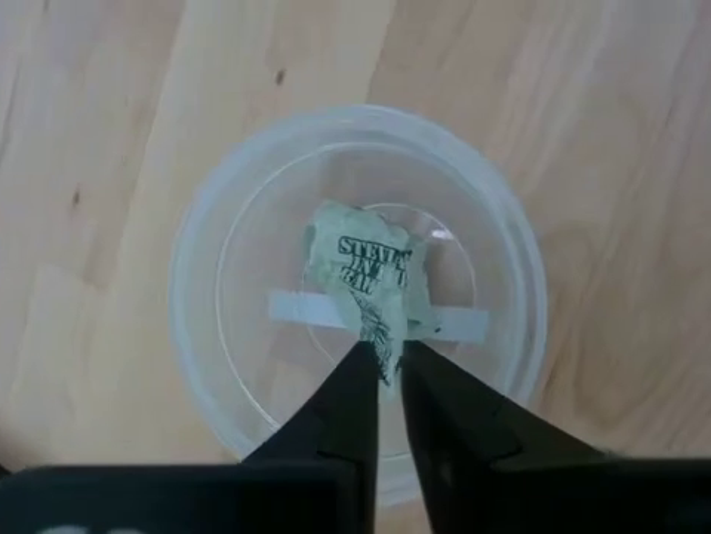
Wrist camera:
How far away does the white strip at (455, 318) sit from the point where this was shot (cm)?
It's about 16.9 cm away.
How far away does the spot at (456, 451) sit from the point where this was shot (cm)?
It's about 6.9 cm away.
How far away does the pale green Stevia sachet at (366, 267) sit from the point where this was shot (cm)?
It's about 16.2 cm away.
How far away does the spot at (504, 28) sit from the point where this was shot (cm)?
It's about 16.4 cm away.
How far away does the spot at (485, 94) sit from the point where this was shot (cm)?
It's about 16.7 cm away.
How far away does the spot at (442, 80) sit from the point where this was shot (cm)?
It's about 17.1 cm away.
